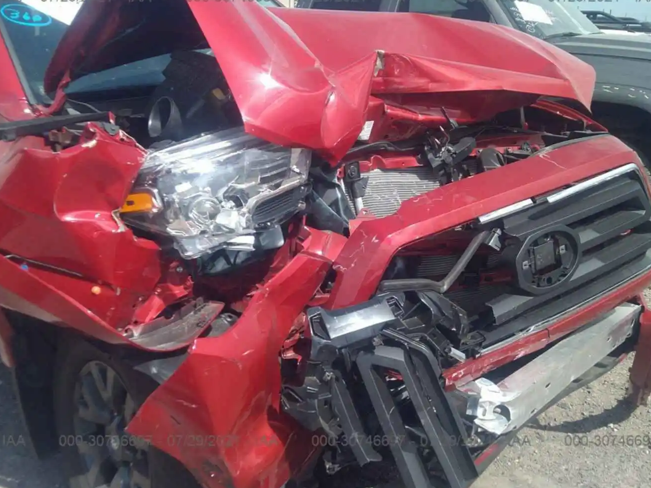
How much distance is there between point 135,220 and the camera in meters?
1.98

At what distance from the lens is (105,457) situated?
2454mm

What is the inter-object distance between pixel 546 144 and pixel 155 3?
179cm

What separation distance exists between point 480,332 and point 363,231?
0.53 metres

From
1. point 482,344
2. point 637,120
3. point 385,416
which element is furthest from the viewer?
point 637,120

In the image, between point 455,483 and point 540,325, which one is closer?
point 455,483

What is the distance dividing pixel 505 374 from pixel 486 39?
1383mm

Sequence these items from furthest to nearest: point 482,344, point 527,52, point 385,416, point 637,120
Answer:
point 637,120
point 527,52
point 482,344
point 385,416

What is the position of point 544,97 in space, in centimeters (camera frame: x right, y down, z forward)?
(93, -62, 303)

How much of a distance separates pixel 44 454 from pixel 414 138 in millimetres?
1880

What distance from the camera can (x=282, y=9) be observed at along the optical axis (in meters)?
3.27

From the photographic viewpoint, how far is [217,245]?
6.39 feet

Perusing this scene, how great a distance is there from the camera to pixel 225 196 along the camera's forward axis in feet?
6.58

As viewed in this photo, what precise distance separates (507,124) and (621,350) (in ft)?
3.61

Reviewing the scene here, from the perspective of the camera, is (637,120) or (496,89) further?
(637,120)

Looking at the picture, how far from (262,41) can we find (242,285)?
28.7 inches

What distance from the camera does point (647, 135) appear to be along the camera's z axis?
5.19 meters

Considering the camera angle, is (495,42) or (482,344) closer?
(482,344)

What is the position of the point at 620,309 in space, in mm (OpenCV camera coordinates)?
(1191, 266, 2871)

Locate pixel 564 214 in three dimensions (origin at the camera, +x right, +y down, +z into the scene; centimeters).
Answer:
(82, -10, 244)

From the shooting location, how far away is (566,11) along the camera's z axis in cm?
645

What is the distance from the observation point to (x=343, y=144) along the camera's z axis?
7.18ft

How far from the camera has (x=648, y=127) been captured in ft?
17.0
